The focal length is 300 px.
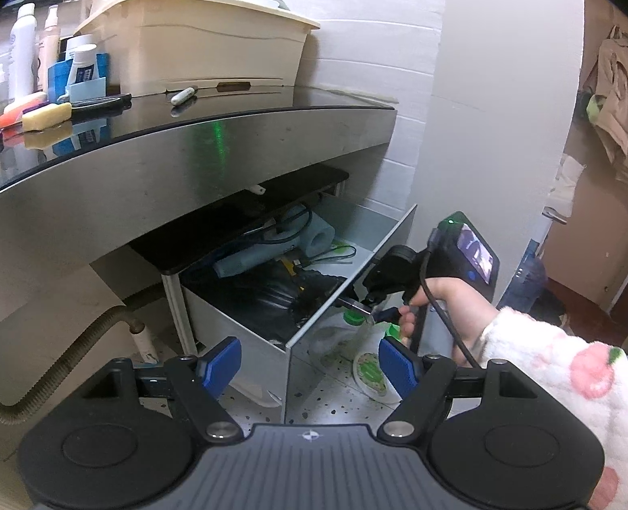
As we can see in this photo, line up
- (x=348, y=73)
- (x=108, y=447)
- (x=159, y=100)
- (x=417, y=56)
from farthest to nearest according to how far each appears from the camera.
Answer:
(x=348, y=73) > (x=417, y=56) > (x=159, y=100) > (x=108, y=447)

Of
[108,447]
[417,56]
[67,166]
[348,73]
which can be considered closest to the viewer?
[108,447]

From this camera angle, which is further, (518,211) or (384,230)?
(384,230)

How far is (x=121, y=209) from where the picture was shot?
6.36 inches

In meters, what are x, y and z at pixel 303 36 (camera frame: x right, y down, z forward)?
(-0.021, -0.449, 0.496)

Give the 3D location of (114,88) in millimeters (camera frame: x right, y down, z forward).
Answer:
(-294, -254, 323)

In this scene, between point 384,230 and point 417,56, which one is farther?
point 384,230

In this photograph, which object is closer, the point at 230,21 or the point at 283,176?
the point at 230,21

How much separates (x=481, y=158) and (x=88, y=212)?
1.916 ft

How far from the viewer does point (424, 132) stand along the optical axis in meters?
0.525

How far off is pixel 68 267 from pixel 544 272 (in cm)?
126.9

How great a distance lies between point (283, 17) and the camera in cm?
41.4

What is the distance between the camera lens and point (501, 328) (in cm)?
19.5

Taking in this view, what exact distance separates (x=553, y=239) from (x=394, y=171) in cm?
150.8

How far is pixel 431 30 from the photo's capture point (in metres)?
0.415

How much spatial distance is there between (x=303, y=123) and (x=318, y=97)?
0.150 meters

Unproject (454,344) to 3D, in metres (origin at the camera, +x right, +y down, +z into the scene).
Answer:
(0.124, 0.077, 0.236)

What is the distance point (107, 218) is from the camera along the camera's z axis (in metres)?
0.154

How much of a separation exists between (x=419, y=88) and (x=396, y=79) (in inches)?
1.98

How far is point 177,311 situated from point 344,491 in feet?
1.173

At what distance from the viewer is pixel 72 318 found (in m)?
0.479

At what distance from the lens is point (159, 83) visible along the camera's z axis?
326mm

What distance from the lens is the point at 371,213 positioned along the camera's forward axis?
62.4cm
